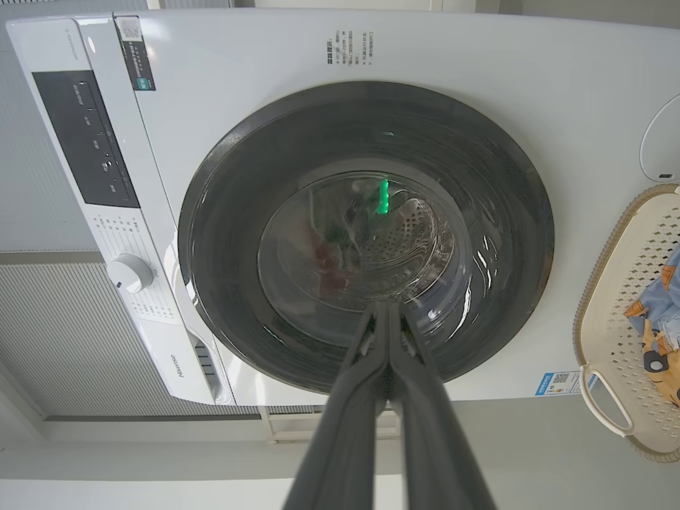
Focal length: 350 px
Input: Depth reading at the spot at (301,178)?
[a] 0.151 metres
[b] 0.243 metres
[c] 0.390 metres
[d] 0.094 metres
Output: [c] 0.390 metres
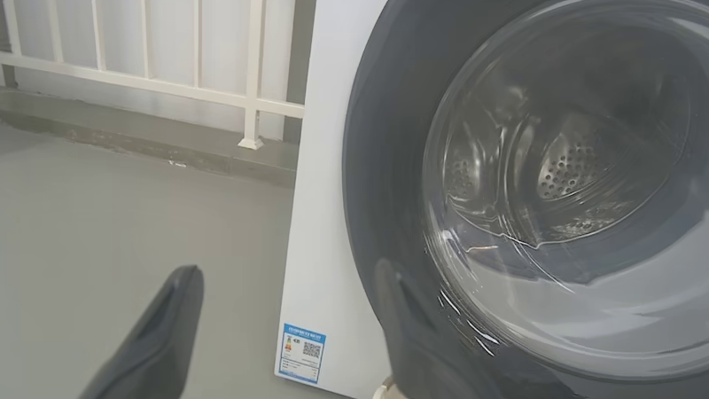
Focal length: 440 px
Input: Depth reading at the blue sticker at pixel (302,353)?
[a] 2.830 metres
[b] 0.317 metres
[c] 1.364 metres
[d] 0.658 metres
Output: [d] 0.658 metres
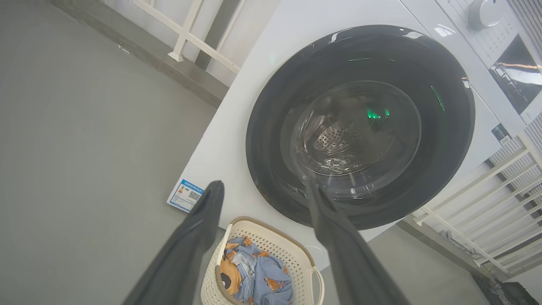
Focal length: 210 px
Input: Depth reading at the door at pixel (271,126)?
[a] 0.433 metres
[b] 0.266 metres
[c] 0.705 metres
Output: [a] 0.433 metres
